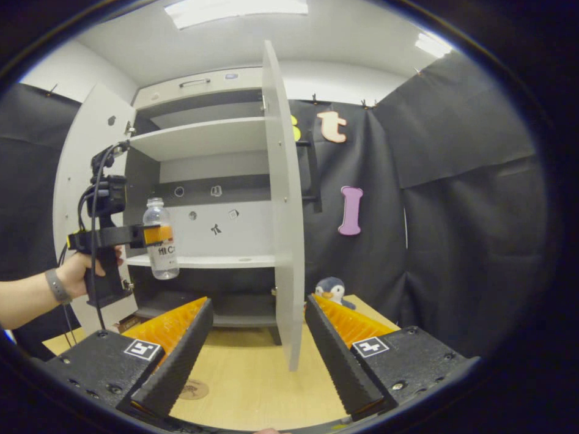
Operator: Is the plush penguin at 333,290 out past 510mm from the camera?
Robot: Yes
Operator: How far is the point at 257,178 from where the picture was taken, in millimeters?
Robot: 794mm
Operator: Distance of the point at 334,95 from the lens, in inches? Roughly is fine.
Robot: 45in
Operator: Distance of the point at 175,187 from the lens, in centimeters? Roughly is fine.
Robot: 74cm
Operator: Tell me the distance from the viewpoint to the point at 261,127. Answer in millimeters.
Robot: 548mm
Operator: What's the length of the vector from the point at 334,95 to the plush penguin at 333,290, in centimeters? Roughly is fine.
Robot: 137cm
